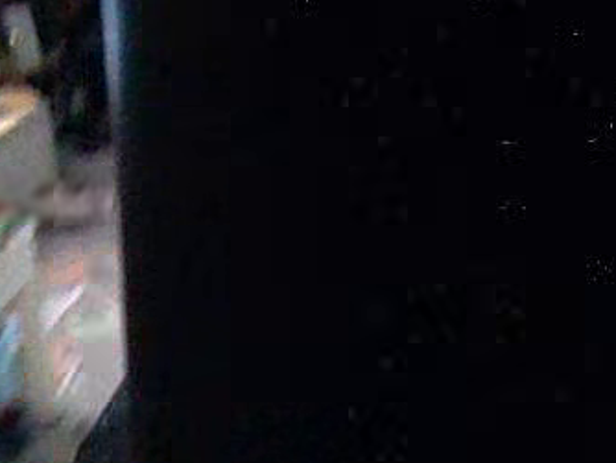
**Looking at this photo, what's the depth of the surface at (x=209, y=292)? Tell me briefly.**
The surface at (x=209, y=292) is at a depth of 5.3 centimetres.

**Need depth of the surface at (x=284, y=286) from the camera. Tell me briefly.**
The z-distance from the camera to the surface at (x=284, y=286) is 5.4 centimetres.

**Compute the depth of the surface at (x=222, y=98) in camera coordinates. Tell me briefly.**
Seen from the camera, the surface at (x=222, y=98) lies at a depth of 5.0 centimetres.

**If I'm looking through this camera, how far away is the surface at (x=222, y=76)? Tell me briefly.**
The camera is separated from the surface at (x=222, y=76) by 4.9 centimetres.

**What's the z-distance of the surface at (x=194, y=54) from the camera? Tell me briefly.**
Looking through the camera, the surface at (x=194, y=54) is about 4.9 centimetres away.

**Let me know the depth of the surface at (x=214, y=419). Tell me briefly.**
The distance from the camera to the surface at (x=214, y=419) is 5.6 centimetres.

